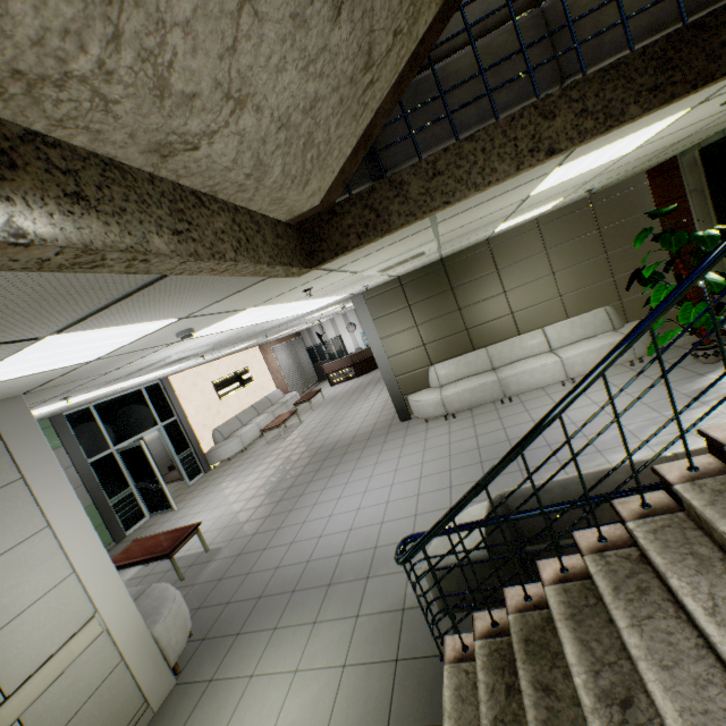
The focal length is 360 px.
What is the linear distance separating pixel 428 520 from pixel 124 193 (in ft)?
15.6

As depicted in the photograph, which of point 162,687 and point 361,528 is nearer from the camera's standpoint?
point 162,687

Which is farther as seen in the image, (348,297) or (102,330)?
(348,297)

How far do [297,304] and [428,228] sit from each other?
8.54 ft

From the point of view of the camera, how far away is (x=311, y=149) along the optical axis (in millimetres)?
1719

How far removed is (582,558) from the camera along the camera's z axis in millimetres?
2285

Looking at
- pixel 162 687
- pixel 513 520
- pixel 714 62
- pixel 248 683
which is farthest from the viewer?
pixel 162 687

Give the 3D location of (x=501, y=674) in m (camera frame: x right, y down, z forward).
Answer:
(0.89, 1.99, 2.32)

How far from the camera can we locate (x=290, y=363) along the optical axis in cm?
1919

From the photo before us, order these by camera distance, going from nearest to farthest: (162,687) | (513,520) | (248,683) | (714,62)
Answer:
1. (714,62)
2. (513,520)
3. (248,683)
4. (162,687)

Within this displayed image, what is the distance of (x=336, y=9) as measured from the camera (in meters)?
1.27

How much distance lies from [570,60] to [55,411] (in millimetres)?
8930

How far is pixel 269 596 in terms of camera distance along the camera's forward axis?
4531 millimetres

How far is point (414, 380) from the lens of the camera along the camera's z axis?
8.69 metres

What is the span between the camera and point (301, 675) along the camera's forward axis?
3287 mm

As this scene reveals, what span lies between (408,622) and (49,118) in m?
4.09

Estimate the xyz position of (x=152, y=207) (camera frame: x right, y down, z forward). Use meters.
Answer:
(-0.68, -0.51, 1.18)

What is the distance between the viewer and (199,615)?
471 centimetres

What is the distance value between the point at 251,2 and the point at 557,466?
17.4ft

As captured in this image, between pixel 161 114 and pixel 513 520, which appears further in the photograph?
pixel 513 520

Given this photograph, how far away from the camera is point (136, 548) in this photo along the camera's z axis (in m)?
6.30

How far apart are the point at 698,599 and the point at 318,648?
3.17m

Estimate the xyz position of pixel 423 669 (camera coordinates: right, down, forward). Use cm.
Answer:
(49, 246, 291)
